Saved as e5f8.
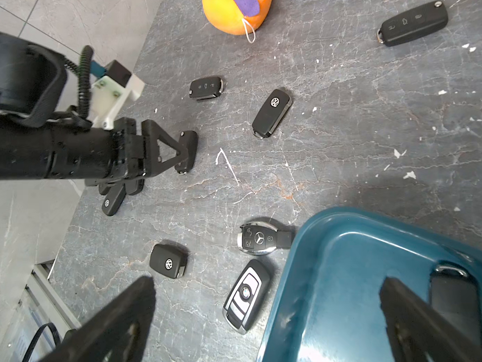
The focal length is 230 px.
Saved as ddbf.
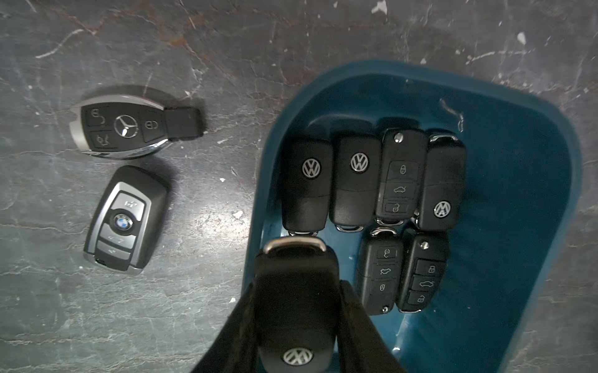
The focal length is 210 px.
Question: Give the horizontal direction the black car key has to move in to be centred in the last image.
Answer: Left

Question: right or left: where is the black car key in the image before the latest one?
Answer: Right

